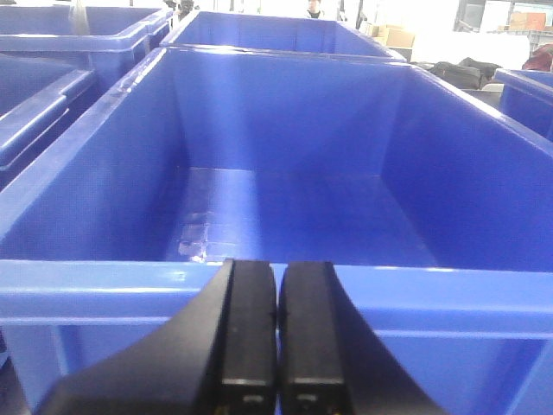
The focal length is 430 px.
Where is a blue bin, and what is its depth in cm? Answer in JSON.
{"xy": [202, 28], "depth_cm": 97.6}
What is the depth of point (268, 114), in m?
0.595
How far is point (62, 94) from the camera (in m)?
0.370
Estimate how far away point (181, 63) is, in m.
0.561
